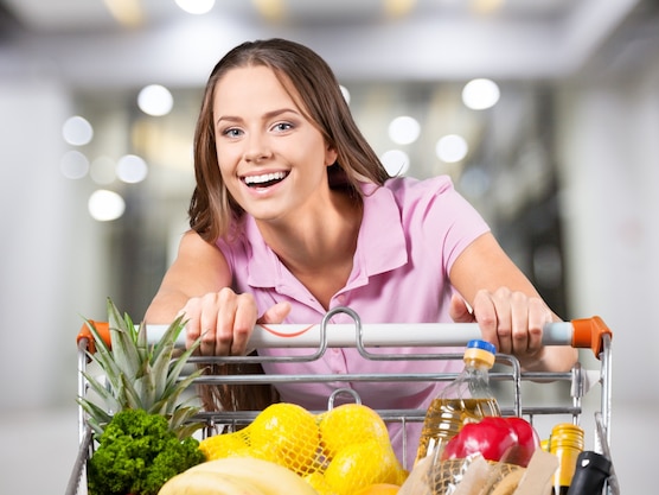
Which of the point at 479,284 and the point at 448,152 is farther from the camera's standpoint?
the point at 448,152

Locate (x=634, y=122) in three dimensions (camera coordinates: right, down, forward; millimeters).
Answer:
(3078, -1255, 9840)

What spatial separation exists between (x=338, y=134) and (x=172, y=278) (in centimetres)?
52

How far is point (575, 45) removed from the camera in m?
9.67

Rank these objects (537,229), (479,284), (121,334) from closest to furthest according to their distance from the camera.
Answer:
1. (121,334)
2. (479,284)
3. (537,229)

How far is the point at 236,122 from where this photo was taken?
1992 mm

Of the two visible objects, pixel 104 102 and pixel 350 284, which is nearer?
pixel 350 284

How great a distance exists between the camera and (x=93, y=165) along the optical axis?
31.7ft

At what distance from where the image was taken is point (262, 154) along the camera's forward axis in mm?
1982

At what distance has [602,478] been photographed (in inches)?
43.2

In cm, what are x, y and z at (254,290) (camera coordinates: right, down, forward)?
(-17, 9, 215)

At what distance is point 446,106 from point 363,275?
772 cm

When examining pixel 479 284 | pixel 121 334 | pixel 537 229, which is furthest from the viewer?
pixel 537 229

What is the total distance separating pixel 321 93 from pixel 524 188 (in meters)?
7.50

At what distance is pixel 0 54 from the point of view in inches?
396

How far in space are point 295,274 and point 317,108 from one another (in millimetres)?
382

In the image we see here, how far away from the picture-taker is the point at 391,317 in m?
2.13

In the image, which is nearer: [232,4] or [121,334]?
[121,334]

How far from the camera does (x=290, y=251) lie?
2219 mm

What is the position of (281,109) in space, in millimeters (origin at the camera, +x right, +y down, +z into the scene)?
(-101, -288, 2047)

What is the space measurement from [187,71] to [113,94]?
830mm

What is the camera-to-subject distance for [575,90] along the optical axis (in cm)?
972

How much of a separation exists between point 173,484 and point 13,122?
965 cm
